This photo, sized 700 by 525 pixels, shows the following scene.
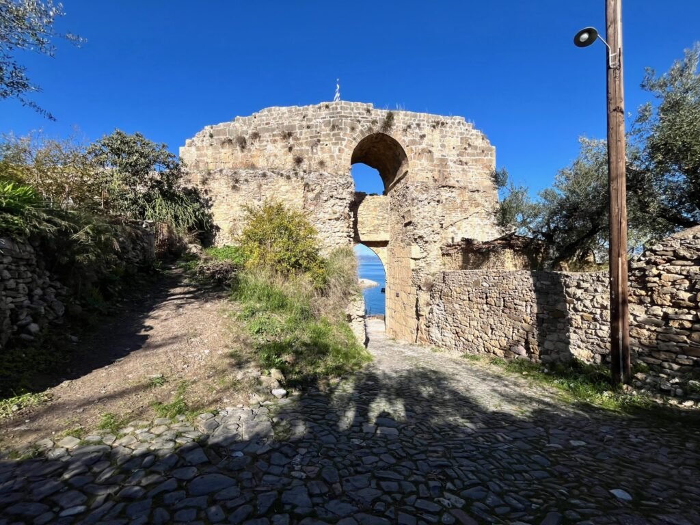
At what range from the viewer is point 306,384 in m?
5.08

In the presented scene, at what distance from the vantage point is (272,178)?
38.2ft

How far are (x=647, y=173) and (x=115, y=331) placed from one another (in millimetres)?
13238

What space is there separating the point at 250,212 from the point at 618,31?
30.7 feet

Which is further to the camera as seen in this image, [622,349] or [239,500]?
[622,349]

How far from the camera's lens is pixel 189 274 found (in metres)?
9.39

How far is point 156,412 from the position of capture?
3592 mm

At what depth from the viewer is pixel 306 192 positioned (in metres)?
11.4

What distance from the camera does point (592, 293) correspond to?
6.47m

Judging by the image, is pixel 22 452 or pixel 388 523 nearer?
pixel 388 523

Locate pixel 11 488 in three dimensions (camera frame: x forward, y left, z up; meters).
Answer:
(2.27, 2.51, -1.68)

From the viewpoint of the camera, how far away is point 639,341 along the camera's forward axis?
563 centimetres

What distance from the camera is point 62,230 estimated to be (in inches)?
211

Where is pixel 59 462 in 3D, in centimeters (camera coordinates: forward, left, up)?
(262, 248, -171)

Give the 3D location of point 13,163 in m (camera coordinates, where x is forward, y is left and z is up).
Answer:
(7.23, 7.95, 2.33)

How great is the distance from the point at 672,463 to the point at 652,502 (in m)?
1.21

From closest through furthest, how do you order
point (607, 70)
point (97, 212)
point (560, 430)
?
point (560, 430), point (607, 70), point (97, 212)

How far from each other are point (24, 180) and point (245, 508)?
8.80 meters

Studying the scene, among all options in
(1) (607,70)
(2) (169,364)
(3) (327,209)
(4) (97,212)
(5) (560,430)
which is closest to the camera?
(5) (560,430)

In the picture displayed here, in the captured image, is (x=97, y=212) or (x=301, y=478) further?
(x=97, y=212)

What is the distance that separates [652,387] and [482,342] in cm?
434

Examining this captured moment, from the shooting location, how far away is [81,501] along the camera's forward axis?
2195 mm

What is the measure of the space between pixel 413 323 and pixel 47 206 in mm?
11484
